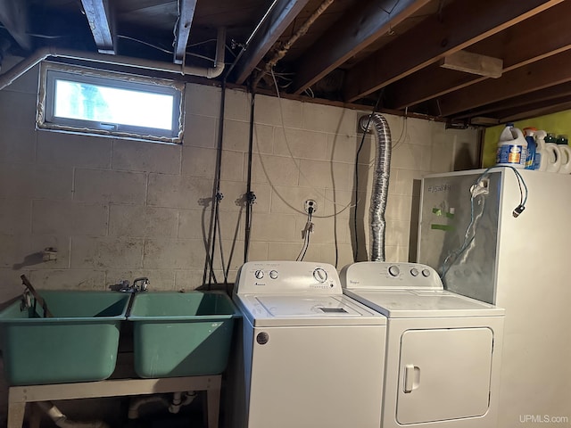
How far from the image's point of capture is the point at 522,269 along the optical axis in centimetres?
200

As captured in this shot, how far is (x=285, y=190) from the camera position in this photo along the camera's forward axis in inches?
93.6

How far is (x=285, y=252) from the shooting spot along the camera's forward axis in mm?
2396

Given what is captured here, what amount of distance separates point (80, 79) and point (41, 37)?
253 millimetres

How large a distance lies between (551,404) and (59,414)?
2547 millimetres

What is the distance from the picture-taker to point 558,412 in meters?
2.10

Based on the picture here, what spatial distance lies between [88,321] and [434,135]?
2396 millimetres

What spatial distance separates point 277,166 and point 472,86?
1.29m

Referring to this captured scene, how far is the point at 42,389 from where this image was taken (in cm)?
164

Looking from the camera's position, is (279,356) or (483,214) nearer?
(279,356)

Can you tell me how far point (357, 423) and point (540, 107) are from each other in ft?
7.18

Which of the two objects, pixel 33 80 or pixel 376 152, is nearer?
pixel 33 80

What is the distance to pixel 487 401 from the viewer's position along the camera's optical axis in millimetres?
1845

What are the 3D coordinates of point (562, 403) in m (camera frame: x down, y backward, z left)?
(1.05, -2.12, -1.54)

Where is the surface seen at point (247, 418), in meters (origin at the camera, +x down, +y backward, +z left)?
(0.85, -1.57, 0.16)

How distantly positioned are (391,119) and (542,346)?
1.61 meters

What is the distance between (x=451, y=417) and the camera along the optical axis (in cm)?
178

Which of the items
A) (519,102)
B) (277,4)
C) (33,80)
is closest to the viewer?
(277,4)

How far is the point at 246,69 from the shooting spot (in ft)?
6.53

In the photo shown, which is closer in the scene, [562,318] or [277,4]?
[277,4]

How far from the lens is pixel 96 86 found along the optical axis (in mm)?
2115

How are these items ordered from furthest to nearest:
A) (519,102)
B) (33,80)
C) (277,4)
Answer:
(519,102)
(33,80)
(277,4)

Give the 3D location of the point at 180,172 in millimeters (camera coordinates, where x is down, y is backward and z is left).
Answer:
(-239, -2197, 605)
